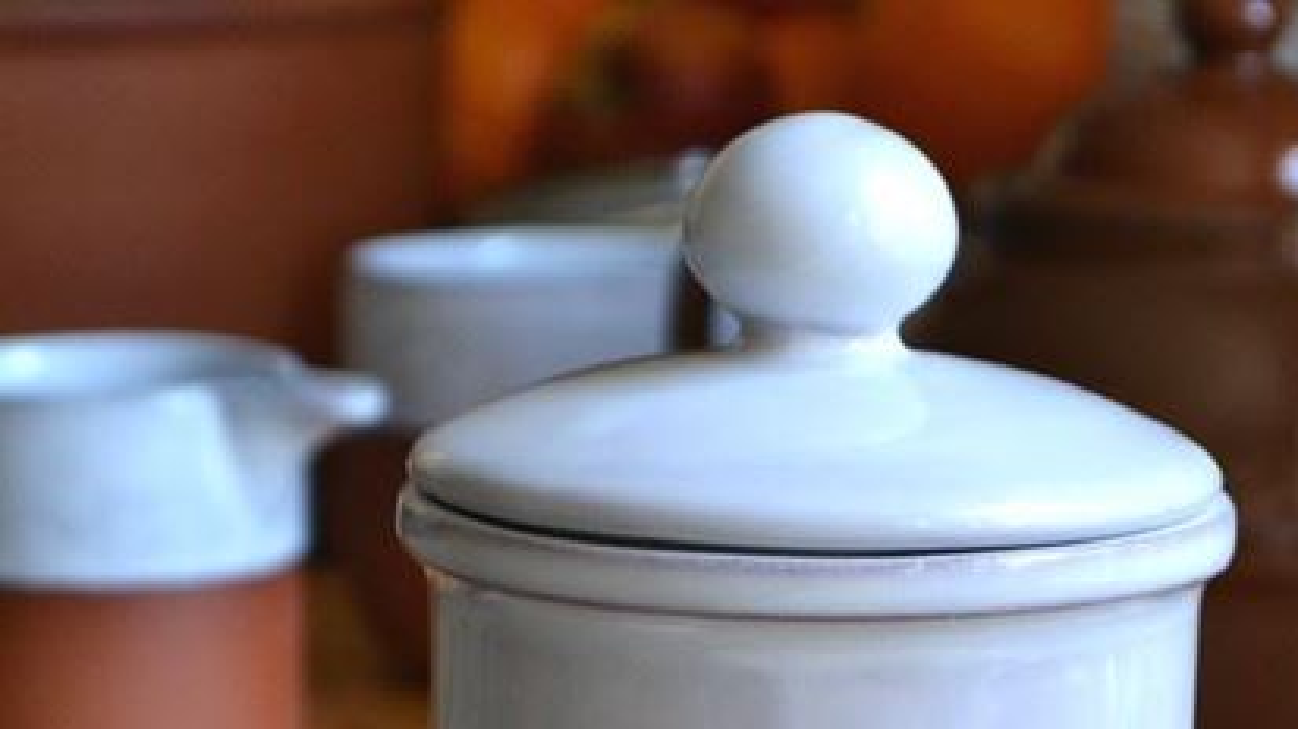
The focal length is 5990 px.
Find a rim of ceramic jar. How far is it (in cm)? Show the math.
Position in the image: (815, 570)
Edge pixels: (413, 551), (1217, 570)
Span in the image = √((1217 - 413)² + (570 - 551)²) = 804 px
True span ≈ 9.8 cm
Distance from the camera = focal length × true span / span in the image = 5990 × 9.8 / 804 = 73.0 cm
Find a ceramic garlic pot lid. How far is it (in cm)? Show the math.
Position in the image: (818, 391)
Edge pixels: (429, 435), (1214, 466)
Span in the image = √((1214 - 429)² + (466 - 435)²) = 786 px
True span ≈ 9.7 cm
Distance from the camera = focal length × true span / span in the image = 5990 × 9.7 / 786 = 73.9 cm
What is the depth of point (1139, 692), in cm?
75.1
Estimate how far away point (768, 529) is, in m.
0.720
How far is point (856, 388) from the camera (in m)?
0.745
